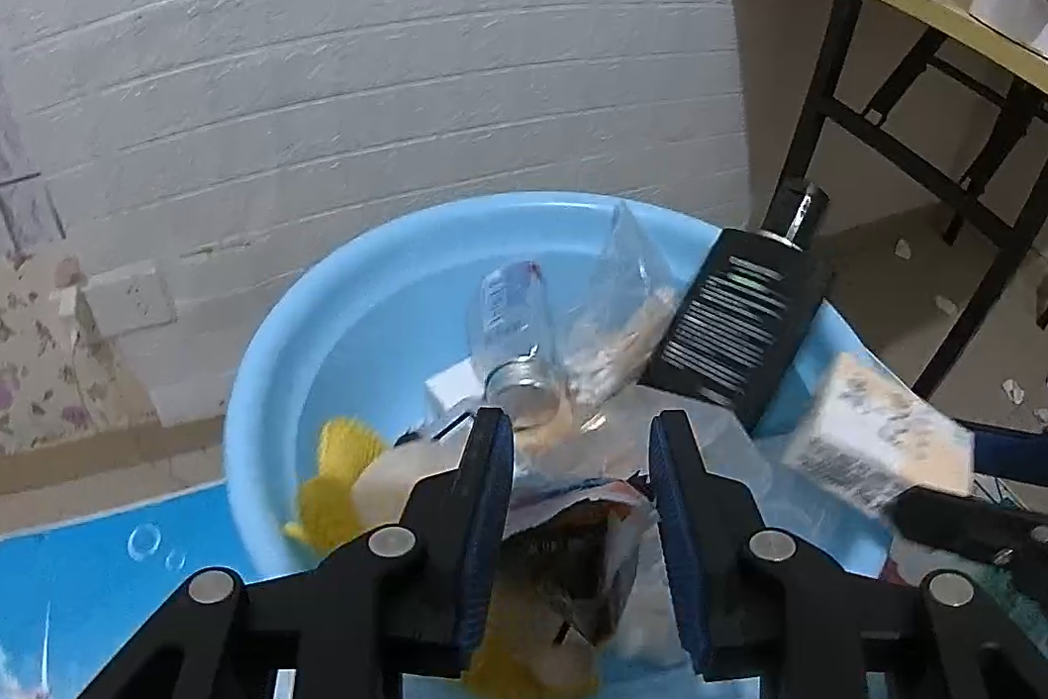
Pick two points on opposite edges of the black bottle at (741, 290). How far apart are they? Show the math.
Actual span ≈ 5.2 cm
Edges: (701, 269), (809, 327)
Apparent span = √((809 - 701)² + (327 - 269)²) = 123 px
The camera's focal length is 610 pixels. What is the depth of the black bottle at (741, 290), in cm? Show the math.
Depth = focal length · actual span / apparent span = 610 · 5.2 / 123 = 25.8 cm
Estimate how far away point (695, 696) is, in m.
0.130
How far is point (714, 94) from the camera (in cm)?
89.0
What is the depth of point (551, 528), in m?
0.131
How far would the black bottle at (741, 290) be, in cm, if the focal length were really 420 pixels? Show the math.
Depth = focal length · actual span / apparent span = 420 · 5.2 / 123 = 17.8 cm
